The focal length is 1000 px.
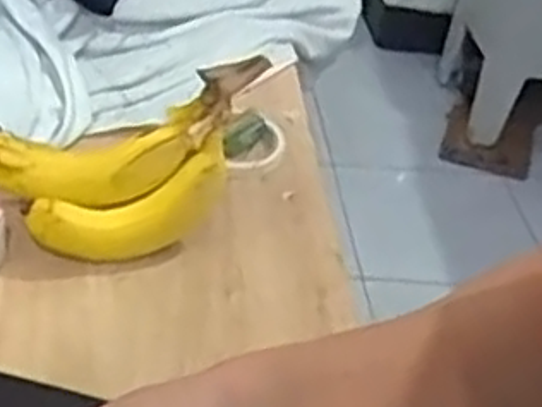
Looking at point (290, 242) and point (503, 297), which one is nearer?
point (503, 297)

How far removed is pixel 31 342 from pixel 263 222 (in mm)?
228

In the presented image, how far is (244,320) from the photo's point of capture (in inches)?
29.82

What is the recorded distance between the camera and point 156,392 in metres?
0.325

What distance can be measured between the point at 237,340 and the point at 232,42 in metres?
0.428

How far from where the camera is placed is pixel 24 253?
0.764 meters

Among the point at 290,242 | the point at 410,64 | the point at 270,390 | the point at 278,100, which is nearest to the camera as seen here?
the point at 270,390

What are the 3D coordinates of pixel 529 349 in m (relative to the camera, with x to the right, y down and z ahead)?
(0.104, 0.059, 0.431)

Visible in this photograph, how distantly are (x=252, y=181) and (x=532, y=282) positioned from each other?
447 mm

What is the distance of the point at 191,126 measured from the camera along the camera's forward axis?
74.7cm

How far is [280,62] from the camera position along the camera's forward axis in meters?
1.057

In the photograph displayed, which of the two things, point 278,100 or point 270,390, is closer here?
point 270,390

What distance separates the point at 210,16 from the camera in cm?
109.2

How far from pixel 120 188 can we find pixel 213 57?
34.2cm

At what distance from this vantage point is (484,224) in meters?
2.387

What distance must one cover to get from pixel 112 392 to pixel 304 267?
0.212 metres

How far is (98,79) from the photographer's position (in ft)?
3.085

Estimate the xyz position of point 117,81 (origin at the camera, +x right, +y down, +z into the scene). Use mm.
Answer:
(-148, -118, 953)

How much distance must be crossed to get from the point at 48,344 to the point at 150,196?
13.6cm

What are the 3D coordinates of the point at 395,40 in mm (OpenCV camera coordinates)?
(344, -458, 2853)

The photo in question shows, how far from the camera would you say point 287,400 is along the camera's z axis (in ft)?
1.169

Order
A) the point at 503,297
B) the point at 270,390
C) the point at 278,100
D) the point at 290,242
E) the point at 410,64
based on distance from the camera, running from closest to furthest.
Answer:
1. the point at 270,390
2. the point at 503,297
3. the point at 290,242
4. the point at 278,100
5. the point at 410,64
